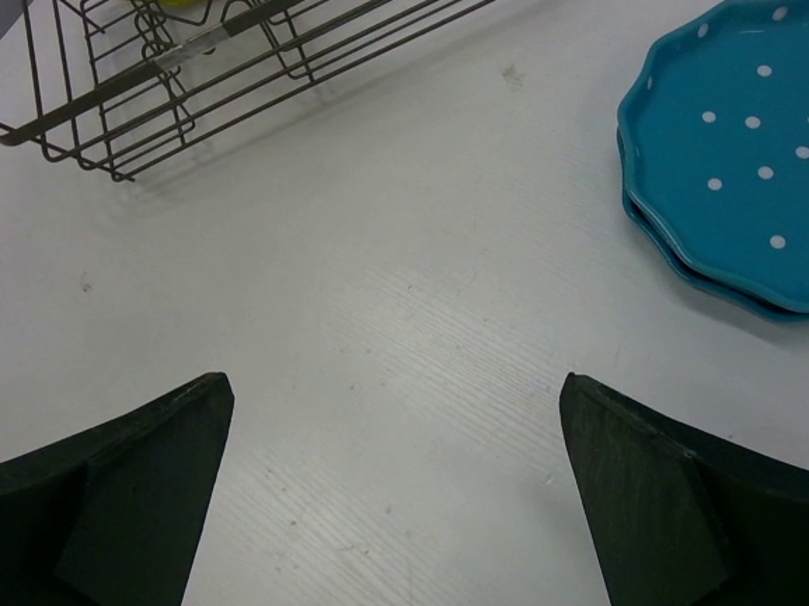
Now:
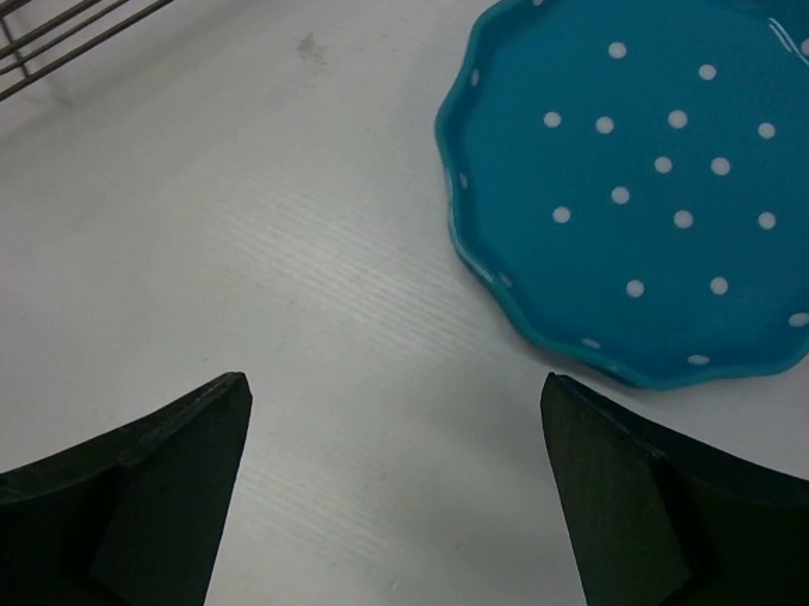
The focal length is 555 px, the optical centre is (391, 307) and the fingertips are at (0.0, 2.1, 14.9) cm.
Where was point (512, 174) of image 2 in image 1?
[675, 152]
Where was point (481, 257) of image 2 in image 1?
[651, 204]
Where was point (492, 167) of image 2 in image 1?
[659, 146]
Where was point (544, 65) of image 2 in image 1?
[704, 79]
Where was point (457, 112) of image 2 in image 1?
[634, 106]
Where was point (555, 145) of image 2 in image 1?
[711, 134]
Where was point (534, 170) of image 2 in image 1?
[693, 151]
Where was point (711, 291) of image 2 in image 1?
out of view
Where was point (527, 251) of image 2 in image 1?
[686, 208]
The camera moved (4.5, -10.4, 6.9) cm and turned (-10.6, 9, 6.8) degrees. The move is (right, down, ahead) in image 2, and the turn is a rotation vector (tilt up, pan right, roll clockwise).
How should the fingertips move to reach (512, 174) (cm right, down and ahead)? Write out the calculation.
In image 1: (675, 152)
Lens distortion: small
Without the rotation = (675, 152) rotated by (10.6, -9, -6.8) degrees = (563, 19)
Parallax in y = 19 − 174 = -155 px
Pixels from centre = 19 − 307 = -288 px
Depth = (focal length × move down − pixels from centre × move ahead) / parallax = (555 × (-10.4) − (-288) × 6.9) / (-155) = (-5772 − (-1987.2)) / (-155) = -3784.8 / (-155) = 24.4 cm
Right of the camera = (x − centre x) × depth / focal length = (512 − 391) × 24.4 / 555 = 5.3 cm
Down from the camera = (y − centre y) × depth / focal length = (174 − 307) × 24.4 / 555 = -5.8 cm
Offset = (right, down, depth) − fingertips = (5.3, -5.8, 24.4) − (0.0, 2.1, 14.9) = (5.3, -7.9, 9.5) cm
Would the fingertips close on that exact spot? no
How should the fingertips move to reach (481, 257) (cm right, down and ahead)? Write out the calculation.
In image 1: (651, 204)
Lens distortion: small
Without the rotation = (651, 204) rotated by (10.6, -9, -6.8) degrees = (543, 77)
Parallax in y = 77 − 257 = -180 px
Pixels from centre = 77 − 307 = -230 px
Depth = (focal length × move down − pixels from centre × move ahead) / parallax = (555 × (-10.4) − (-230) × 6.9) / (-180) = (-5772 − (-1587)) / (-180) = -4185 / (-180) = 23.2 cm
Right of the camera = (x − centre x) × depth / focal length = (481 − 391) × 23.2 / 555 = 3.8 cm
Down from the camera = (y − centre y) × depth / focal length = (257 − 307) × 23.2 / 555 = -2.1 cm
Offset = (right, down, depth) − fingertips = (3.8, -2.1, 23.2) − (0.0, 2.1, 14.9) = (3.8, -4.2, 8.3) cm
Would the fingertips close on that exact spot? no
